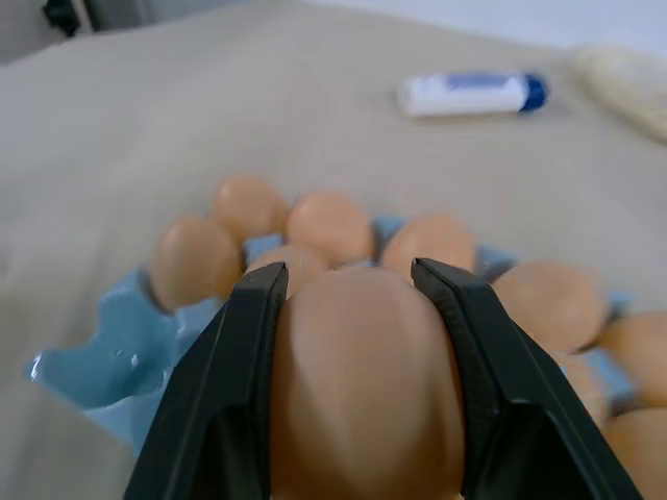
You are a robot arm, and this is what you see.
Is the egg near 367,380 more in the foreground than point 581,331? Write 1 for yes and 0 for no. 1
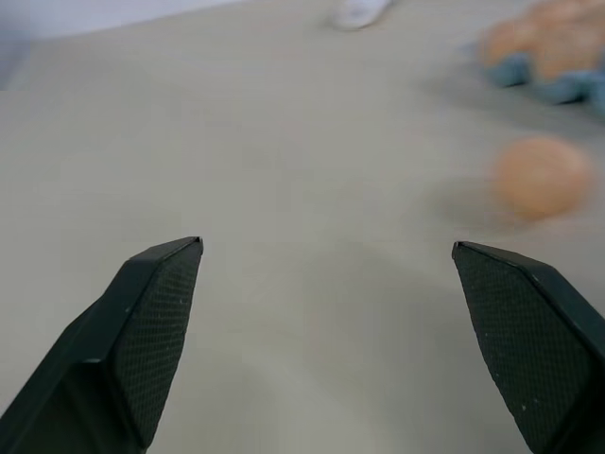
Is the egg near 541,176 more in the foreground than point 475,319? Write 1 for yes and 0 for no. 0
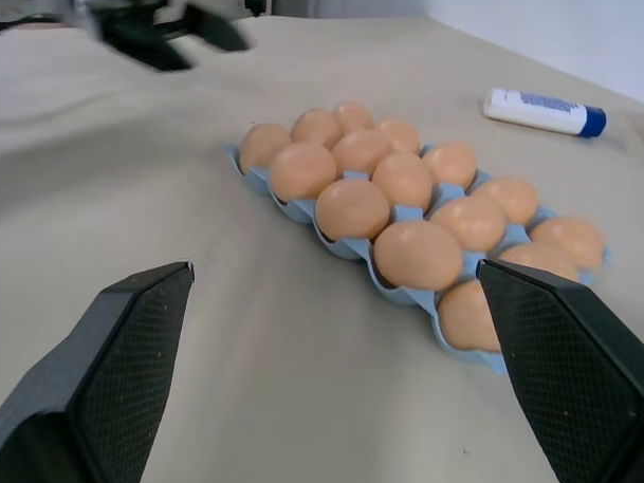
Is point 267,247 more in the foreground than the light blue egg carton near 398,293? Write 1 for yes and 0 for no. 0
